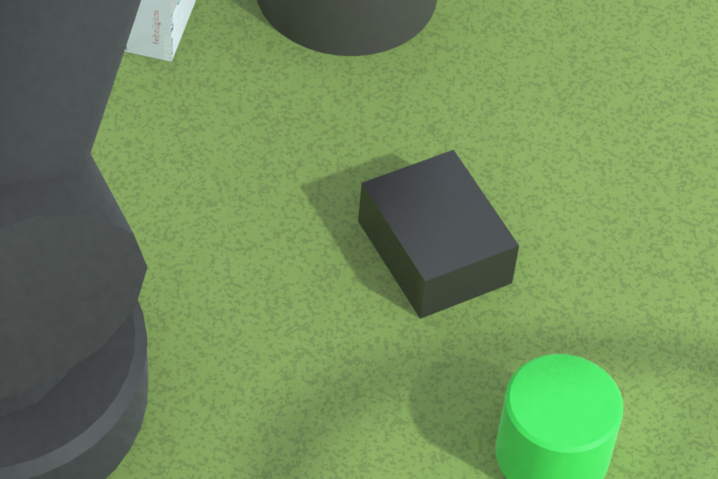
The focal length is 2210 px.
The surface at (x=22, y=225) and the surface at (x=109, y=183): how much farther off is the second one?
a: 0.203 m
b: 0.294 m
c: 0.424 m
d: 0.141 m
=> a
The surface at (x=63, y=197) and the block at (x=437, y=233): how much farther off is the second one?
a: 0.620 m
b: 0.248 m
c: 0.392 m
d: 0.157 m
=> d
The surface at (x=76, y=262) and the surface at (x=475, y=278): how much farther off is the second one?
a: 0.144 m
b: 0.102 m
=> a
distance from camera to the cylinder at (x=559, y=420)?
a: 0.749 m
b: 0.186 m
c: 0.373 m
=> a
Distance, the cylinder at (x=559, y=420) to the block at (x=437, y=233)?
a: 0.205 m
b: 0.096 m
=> b
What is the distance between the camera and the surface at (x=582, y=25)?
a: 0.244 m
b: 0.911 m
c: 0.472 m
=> b
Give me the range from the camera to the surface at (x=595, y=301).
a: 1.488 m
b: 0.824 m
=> b
